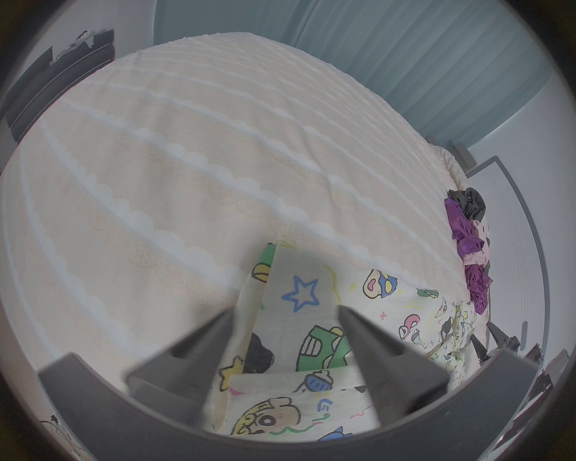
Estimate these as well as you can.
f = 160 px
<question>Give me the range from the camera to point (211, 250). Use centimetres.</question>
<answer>~11.0 centimetres</answer>
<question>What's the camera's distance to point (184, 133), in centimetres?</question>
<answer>~13.6 centimetres</answer>
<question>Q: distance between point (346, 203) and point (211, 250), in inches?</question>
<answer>~6.1 inches</answer>
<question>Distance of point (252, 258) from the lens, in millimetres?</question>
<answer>~120 millimetres</answer>
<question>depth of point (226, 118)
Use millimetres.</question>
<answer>~165 millimetres</answer>
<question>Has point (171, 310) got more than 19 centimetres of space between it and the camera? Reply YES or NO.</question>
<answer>NO</answer>
